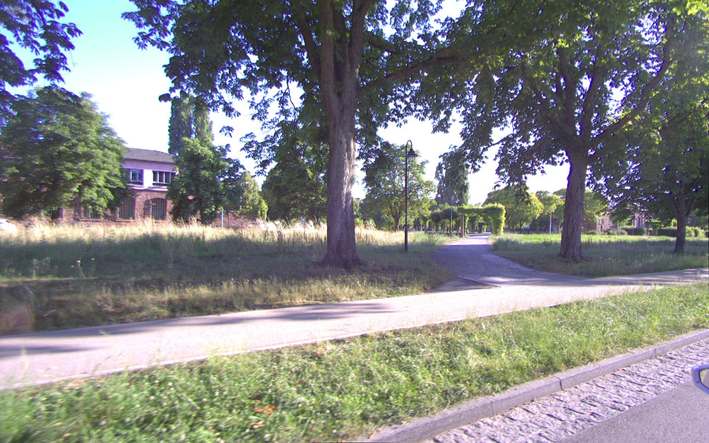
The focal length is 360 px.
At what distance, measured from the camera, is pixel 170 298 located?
20.4 feet

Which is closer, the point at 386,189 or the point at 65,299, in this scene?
the point at 65,299

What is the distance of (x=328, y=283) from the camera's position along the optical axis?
25.2ft

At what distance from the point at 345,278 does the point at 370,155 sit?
20.8 feet

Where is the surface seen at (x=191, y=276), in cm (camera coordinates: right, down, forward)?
(-368, 111, 808)

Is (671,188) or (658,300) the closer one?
(658,300)

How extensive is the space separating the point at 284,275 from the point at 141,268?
4.42 m

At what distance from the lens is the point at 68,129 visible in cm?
2465

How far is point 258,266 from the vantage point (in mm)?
9794

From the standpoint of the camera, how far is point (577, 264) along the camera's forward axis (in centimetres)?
1257

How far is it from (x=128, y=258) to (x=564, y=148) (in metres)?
15.6

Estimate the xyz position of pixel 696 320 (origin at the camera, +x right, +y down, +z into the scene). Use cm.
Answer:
(550, 149, 588)

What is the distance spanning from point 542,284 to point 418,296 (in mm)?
3787

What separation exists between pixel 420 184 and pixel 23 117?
3257 centimetres

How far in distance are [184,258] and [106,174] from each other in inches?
781

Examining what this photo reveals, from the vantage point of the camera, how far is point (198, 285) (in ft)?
23.3

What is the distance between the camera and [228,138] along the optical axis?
1034 centimetres

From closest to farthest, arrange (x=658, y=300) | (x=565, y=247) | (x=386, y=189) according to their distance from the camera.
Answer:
(x=658, y=300) < (x=565, y=247) < (x=386, y=189)

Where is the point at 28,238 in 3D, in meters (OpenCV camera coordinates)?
(-13.27, 0.55, 14.66)

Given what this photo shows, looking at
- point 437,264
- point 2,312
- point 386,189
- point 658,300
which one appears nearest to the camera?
point 2,312

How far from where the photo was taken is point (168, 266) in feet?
32.7

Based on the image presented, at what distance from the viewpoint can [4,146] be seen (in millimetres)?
24628

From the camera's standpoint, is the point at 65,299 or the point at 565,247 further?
the point at 565,247
